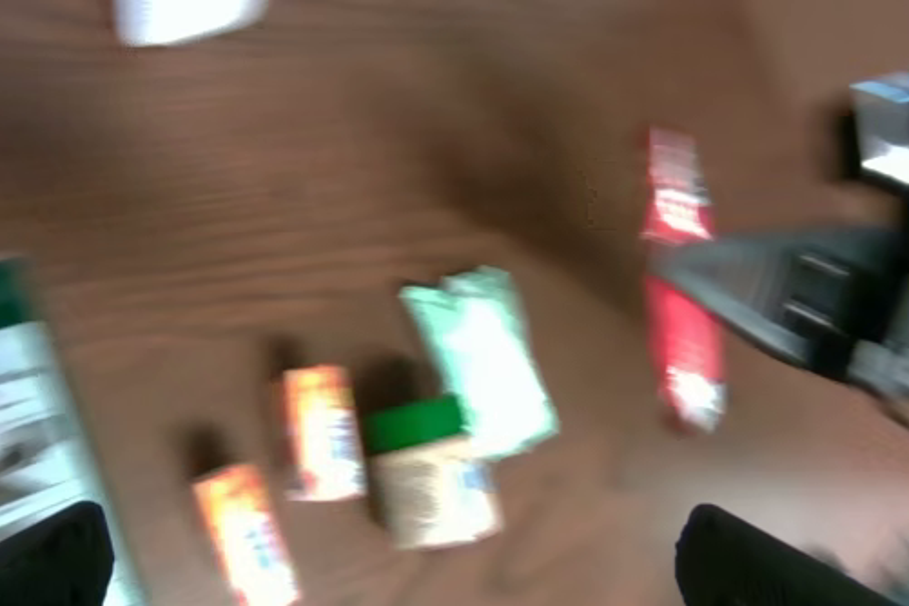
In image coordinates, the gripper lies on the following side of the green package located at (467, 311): left.
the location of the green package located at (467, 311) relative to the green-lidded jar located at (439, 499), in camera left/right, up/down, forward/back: 0.03m to the right, 0.11m up and 0.09m forward
